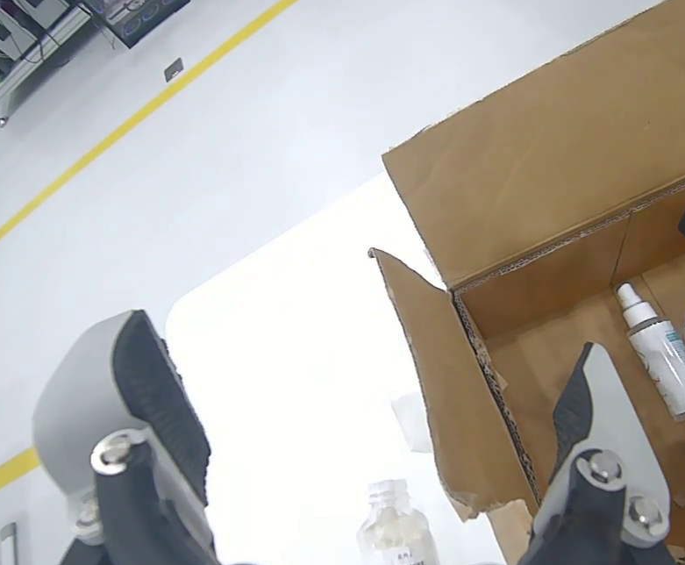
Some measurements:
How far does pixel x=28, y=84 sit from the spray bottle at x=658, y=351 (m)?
4.010
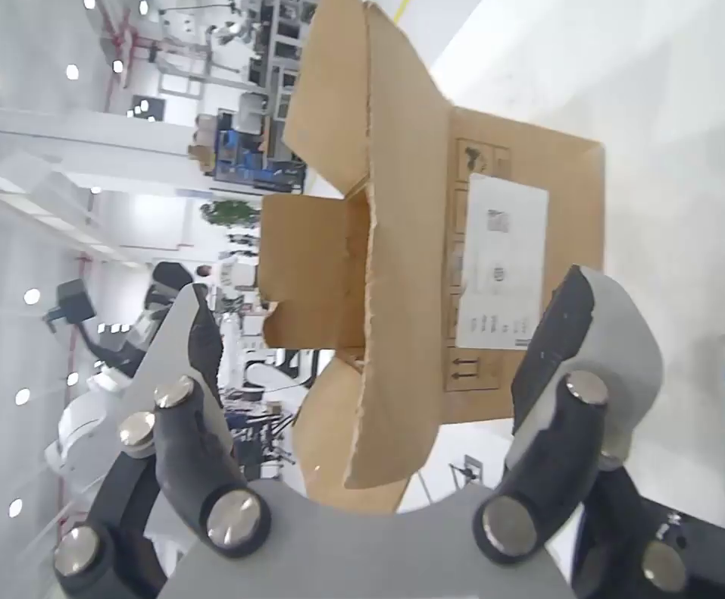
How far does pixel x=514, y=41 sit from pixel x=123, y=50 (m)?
9.561
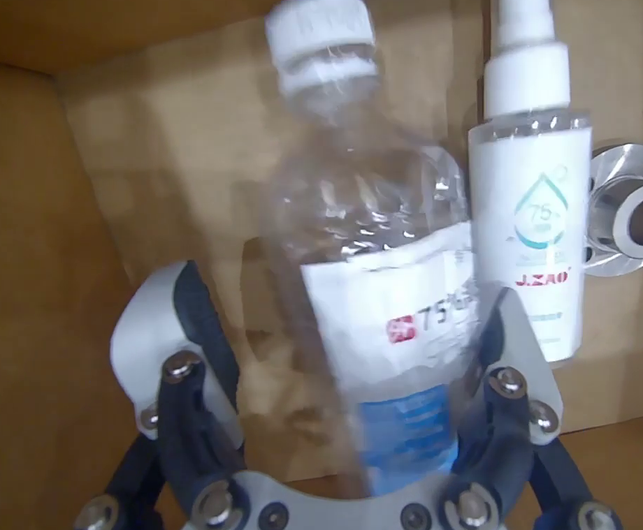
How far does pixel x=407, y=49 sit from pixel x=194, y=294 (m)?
0.129
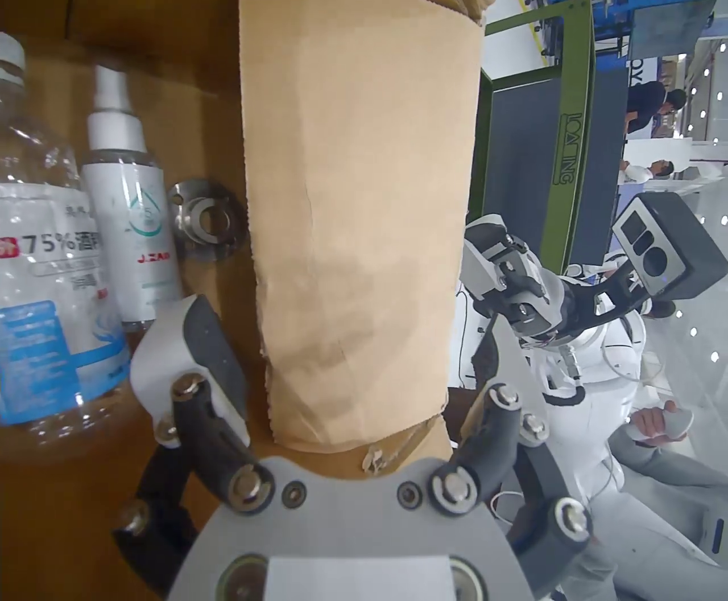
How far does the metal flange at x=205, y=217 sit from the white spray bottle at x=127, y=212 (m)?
0.048
